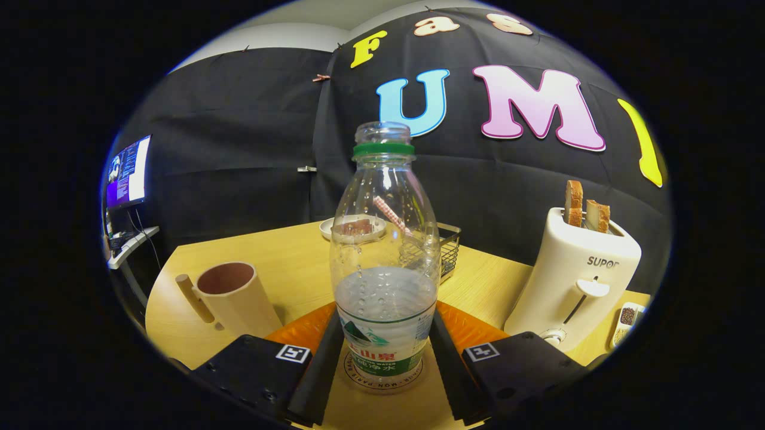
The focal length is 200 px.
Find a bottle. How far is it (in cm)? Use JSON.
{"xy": [386, 246], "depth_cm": 8.9}
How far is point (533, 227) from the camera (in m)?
0.371
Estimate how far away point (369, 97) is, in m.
0.664
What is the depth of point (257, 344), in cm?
6.0
